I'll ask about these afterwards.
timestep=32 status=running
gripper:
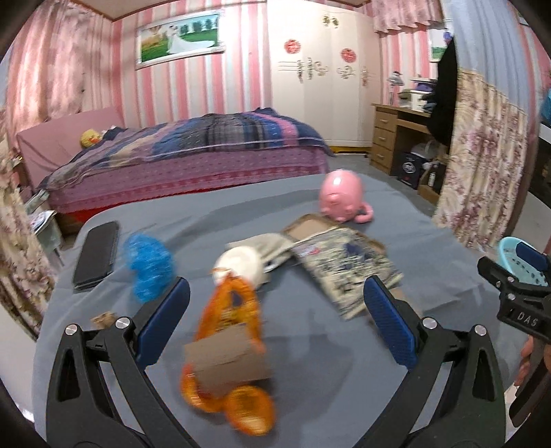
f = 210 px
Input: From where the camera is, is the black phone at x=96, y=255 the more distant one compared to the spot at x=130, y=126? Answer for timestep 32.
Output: No.
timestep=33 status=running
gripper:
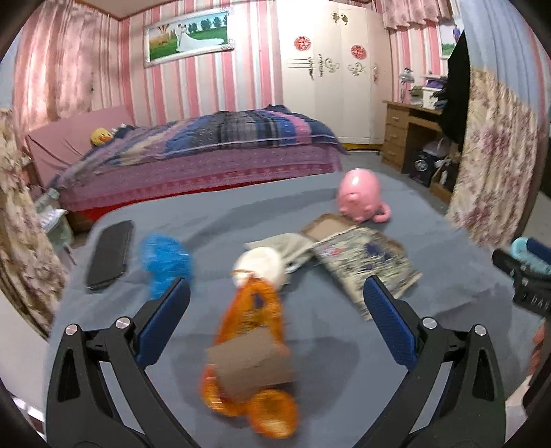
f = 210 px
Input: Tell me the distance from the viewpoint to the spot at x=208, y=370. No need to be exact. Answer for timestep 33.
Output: 0.15 m.
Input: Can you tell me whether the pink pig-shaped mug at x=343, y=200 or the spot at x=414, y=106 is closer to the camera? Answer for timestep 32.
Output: The pink pig-shaped mug at x=343, y=200.
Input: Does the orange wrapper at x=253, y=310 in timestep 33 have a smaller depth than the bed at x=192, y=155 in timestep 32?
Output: Yes.
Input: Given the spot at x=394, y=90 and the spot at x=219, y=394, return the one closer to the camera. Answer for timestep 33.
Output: The spot at x=219, y=394.
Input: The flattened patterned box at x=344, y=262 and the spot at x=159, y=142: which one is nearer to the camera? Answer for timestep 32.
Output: The flattened patterned box at x=344, y=262.
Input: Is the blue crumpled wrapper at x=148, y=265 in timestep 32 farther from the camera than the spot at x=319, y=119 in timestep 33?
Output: No.
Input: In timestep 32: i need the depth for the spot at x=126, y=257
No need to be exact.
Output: 0.20 m.
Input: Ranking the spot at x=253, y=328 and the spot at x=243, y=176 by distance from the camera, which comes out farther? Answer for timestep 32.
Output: The spot at x=243, y=176.
